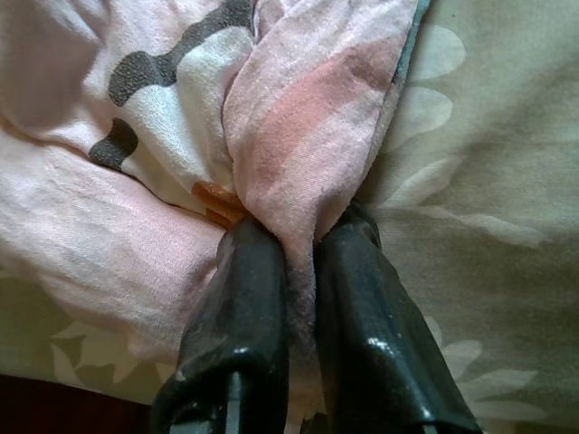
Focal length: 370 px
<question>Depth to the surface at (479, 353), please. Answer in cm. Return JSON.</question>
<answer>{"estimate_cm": 9.9}</answer>
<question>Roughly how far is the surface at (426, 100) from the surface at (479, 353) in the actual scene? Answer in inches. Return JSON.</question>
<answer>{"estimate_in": 2.8}</answer>
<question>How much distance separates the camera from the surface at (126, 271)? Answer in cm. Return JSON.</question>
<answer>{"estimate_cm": 9.5}</answer>
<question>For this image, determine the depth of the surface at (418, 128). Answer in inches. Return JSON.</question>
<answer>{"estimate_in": 3.4}</answer>
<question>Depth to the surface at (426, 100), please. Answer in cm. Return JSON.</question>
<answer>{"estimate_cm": 8.8}</answer>
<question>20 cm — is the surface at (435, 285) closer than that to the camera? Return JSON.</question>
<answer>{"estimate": true}</answer>
